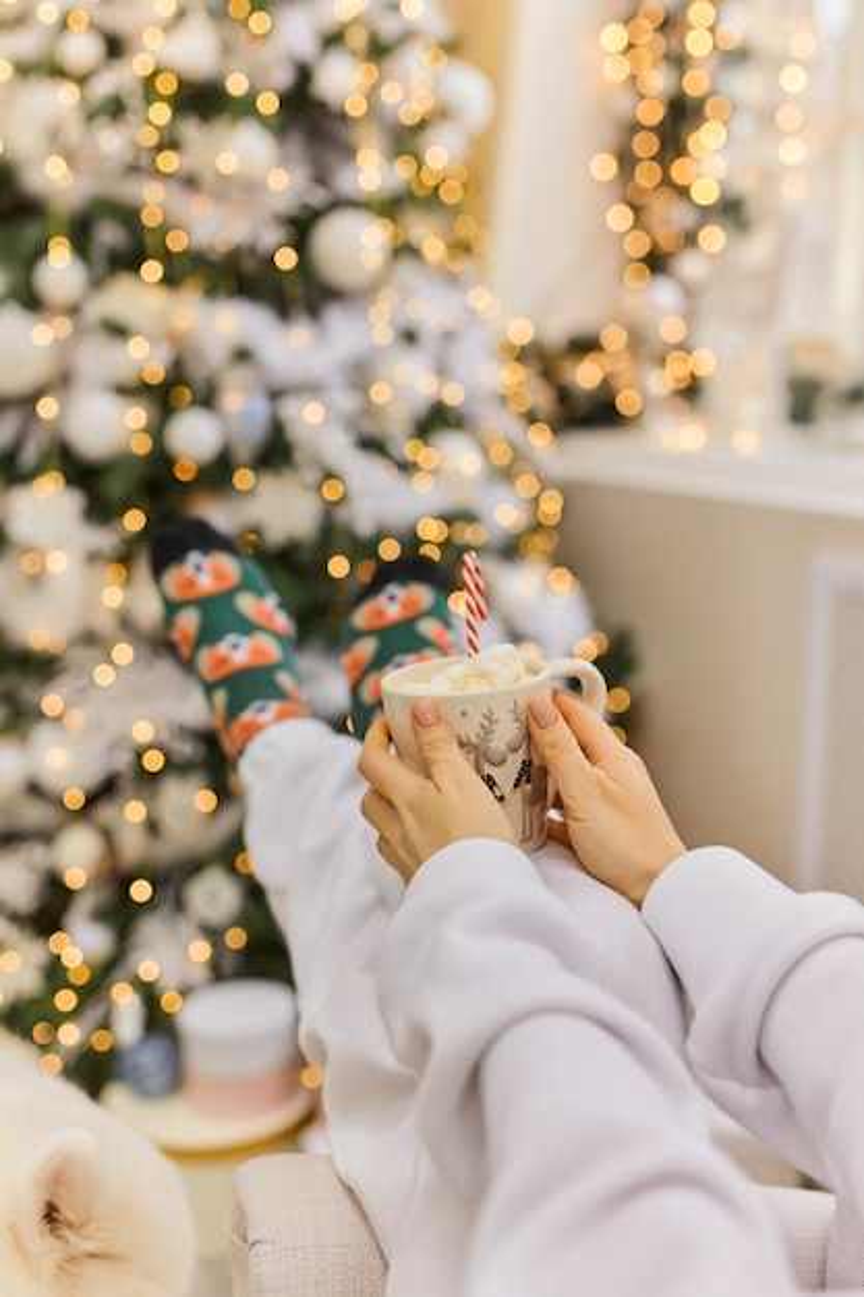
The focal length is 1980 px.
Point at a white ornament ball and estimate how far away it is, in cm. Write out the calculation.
Location: (349, 249)
Endpoints: (332, 210), (365, 291)
Span in the image = √((365 − 332)² + (291 − 210)²) = 87 px
Actual span ≈ 10.0 cm
Depth = focal length × actual span / span in the image = 1980 × 10.0 / 87 = 227.6 cm
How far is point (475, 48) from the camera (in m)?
2.86
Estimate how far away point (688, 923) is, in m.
1.22
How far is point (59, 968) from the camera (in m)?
2.27
